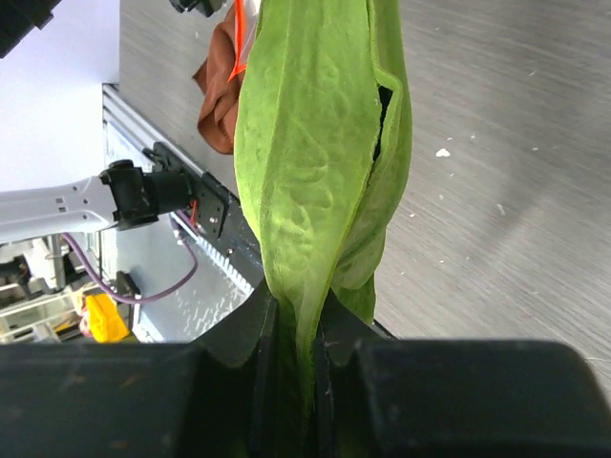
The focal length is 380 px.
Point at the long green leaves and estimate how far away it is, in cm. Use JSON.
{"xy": [305, 143], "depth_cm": 11.3}
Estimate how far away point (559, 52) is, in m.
0.243
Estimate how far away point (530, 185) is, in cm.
27.6
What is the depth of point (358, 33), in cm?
11.1
